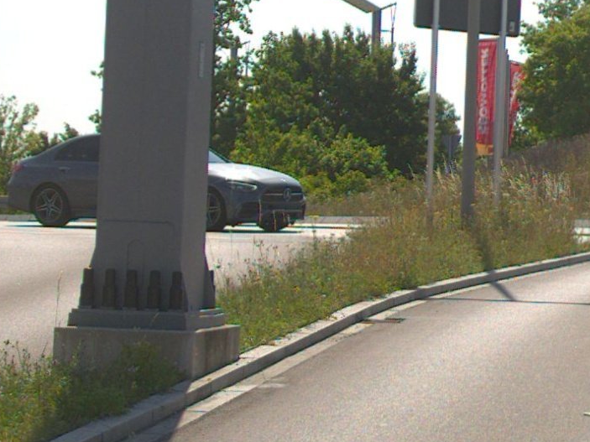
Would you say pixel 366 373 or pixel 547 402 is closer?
pixel 547 402

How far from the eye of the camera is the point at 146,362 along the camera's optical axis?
16.1 meters

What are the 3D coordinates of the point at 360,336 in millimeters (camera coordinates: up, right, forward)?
(-816, 464, 20340)

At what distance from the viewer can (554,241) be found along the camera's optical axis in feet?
101

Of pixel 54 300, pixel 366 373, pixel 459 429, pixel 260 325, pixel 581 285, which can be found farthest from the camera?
pixel 581 285

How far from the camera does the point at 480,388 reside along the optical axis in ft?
54.7

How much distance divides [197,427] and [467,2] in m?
19.8

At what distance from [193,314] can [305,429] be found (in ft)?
7.11

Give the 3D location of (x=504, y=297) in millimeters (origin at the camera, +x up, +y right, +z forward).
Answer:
(-656, 1807, 24760)

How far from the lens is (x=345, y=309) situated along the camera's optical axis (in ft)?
68.9

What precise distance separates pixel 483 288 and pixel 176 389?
11.0 metres

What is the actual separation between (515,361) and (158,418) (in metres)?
4.67

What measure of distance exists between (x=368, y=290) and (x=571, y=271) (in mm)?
6666

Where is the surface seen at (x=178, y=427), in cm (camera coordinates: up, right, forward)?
(-103, -59, 1457)

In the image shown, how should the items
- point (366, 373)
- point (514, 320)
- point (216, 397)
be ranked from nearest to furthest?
point (216, 397)
point (366, 373)
point (514, 320)

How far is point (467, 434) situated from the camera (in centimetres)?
1424

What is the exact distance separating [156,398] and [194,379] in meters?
0.74

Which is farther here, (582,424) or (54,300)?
(54,300)

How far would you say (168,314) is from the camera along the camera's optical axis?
16.5 metres

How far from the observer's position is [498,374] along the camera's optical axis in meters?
17.6

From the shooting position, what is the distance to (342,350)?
19.1 meters

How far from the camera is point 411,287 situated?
2390 cm

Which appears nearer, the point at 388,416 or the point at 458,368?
the point at 388,416
